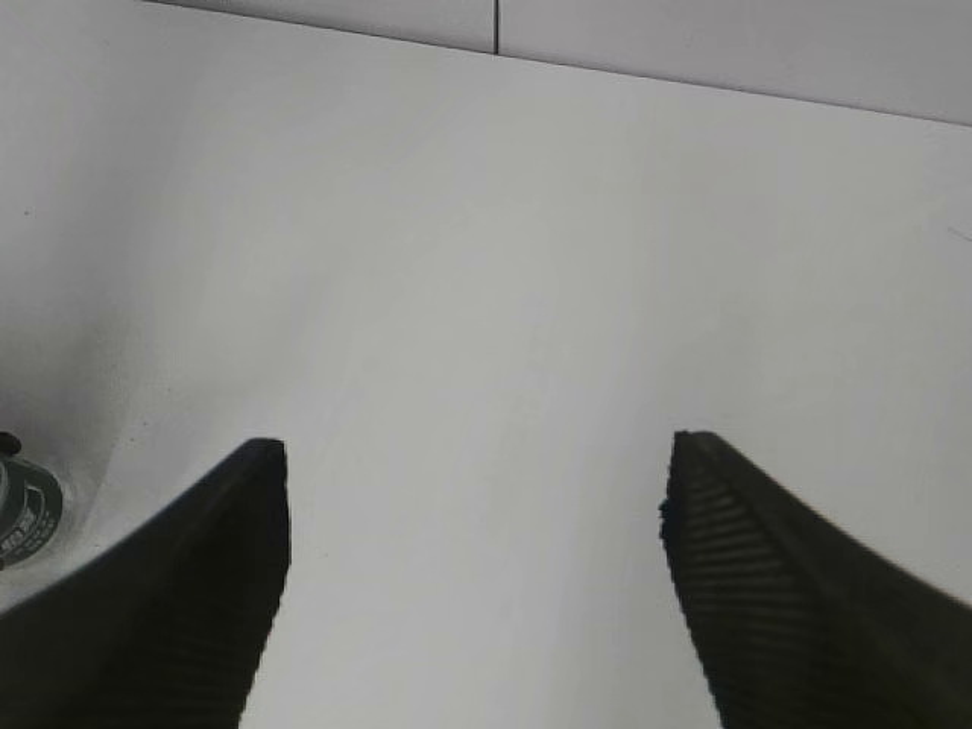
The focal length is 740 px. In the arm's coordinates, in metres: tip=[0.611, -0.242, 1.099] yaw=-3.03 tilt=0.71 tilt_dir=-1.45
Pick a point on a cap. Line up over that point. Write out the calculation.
Cap: at (17, 514)
Spot straight below the gripper: (481, 538)
Gap right in the picture ≈ -0.231 m
Gap up in the picture ≈ 0.015 m
Picture right, in the arm's axes = (cos(yaw), sin(yaw)) = (cos(-3.03), sin(-3.03)) = (-0.994, -0.111)
Picture up, in the arm's axes = (-sin(yaw), cos(yaw)) = (0.111, -0.994)
Move = gap right × picture right + gap up × picture up = -0.231 × (-0.994, -0.111) + 0.015 × (0.111, -0.994) = (0.231, 0.011) m
New position = tip + move = (0.611, -0.242) + (0.231, 0.011) = (0.842, -0.231) m
Length of the move = √(0.231² + 0.011²) = 0.231 m
Already lined up (within 0.02 m)? 0.231 ≥ 0.02, so no
